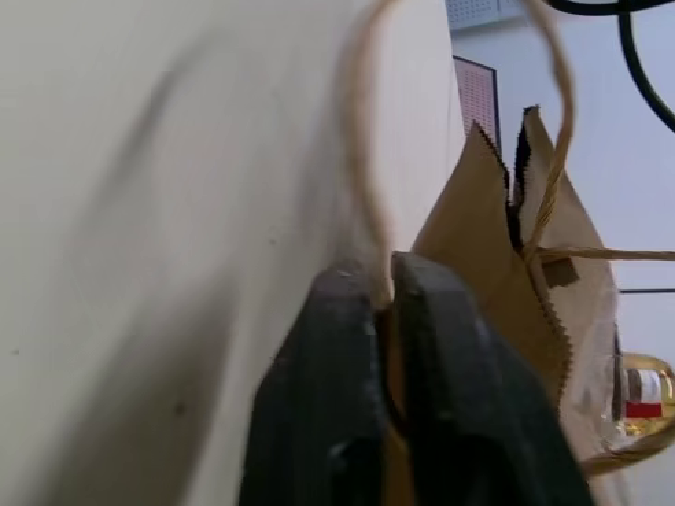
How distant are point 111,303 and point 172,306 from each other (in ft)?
0.045

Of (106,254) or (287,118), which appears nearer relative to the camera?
(106,254)

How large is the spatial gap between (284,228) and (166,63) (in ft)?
0.181

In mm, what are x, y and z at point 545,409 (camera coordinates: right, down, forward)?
(25, 19, 67)

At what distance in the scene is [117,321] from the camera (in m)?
0.083

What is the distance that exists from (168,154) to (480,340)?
2.46 inches

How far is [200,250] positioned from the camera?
103 millimetres

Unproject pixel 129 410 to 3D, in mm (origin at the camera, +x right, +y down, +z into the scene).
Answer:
(-32, 24, 84)

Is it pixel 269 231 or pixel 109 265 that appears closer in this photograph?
pixel 109 265

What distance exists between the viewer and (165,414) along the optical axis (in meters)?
0.091

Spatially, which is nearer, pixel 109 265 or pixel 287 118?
pixel 109 265

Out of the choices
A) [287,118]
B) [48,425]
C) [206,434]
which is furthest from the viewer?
[287,118]

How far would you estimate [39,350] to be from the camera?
7.1 cm

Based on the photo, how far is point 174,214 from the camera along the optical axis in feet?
0.318

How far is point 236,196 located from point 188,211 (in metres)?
0.018

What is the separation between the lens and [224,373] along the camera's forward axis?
10.7 centimetres

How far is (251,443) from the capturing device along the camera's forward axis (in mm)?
66

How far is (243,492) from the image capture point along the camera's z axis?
0.064 metres

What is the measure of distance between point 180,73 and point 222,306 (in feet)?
0.152

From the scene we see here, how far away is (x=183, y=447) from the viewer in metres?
0.094

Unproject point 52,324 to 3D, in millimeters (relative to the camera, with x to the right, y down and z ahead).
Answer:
(-39, 10, 73)

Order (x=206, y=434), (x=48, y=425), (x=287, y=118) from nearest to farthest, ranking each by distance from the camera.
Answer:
(x=48, y=425) < (x=206, y=434) < (x=287, y=118)
